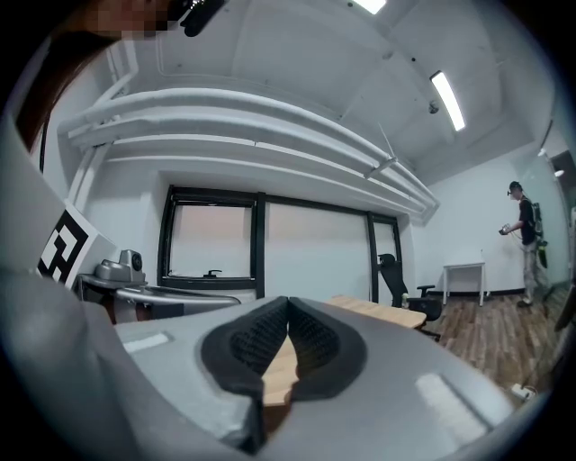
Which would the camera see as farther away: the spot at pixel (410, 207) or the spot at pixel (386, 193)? spot at pixel (410, 207)
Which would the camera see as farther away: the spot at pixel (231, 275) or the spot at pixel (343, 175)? spot at pixel (343, 175)
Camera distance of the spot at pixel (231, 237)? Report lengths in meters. 1.26
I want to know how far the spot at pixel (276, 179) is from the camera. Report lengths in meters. 1.19
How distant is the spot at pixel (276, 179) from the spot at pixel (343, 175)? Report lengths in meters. 0.80
